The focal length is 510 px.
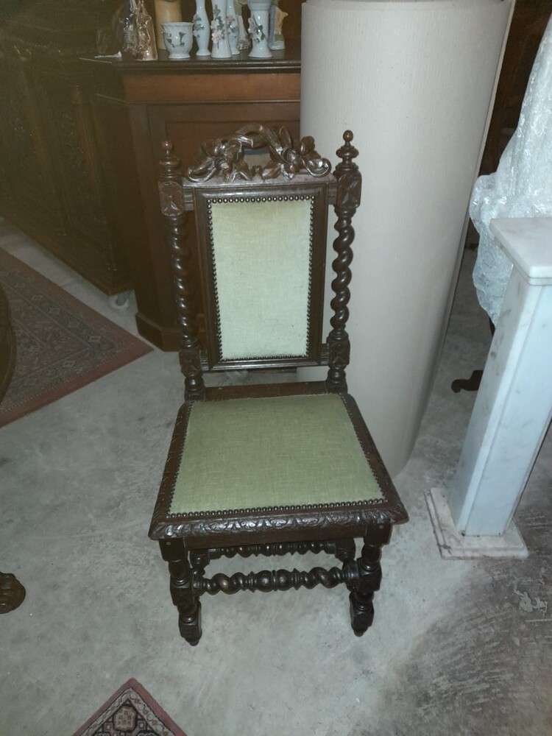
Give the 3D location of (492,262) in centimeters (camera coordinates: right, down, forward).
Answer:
(63, -31, 150)

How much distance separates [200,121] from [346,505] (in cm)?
160

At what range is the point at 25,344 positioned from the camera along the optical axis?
2777 mm

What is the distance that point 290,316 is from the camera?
4.62ft

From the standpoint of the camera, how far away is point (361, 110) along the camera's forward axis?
1.26 metres

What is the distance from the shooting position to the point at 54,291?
3.22 metres

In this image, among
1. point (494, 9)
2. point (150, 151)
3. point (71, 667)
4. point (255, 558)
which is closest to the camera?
point (494, 9)

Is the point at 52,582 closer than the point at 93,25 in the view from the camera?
Yes

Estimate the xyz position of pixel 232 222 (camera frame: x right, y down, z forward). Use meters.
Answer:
(-0.11, -0.36, 1.26)

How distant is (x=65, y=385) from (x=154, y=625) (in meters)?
1.33

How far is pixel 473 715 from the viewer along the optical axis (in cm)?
136

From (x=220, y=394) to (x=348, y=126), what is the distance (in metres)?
0.80

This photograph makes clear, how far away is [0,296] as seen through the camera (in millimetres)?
1330

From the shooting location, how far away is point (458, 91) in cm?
124

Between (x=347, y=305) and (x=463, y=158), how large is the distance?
495 millimetres

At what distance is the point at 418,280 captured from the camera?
58.4 inches

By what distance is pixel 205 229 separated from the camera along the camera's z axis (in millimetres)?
1262

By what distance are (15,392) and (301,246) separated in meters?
1.79

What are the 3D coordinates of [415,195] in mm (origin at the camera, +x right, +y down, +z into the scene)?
(363, -449, 1339)

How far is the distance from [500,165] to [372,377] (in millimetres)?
706

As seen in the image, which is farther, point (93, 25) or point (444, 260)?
point (93, 25)

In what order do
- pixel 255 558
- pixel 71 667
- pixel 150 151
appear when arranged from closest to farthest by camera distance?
pixel 71 667, pixel 255 558, pixel 150 151

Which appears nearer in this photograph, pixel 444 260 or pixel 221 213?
pixel 221 213
